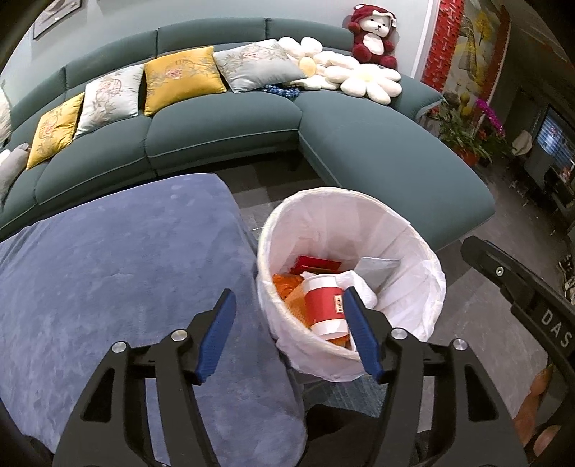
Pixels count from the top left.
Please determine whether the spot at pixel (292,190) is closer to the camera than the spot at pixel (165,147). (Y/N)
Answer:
N
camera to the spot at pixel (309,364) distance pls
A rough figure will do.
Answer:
The depth is 23 cm.
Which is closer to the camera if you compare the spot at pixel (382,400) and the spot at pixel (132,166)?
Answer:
The spot at pixel (382,400) is the nearer one.
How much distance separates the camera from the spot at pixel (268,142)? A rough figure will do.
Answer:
The depth is 93 cm.
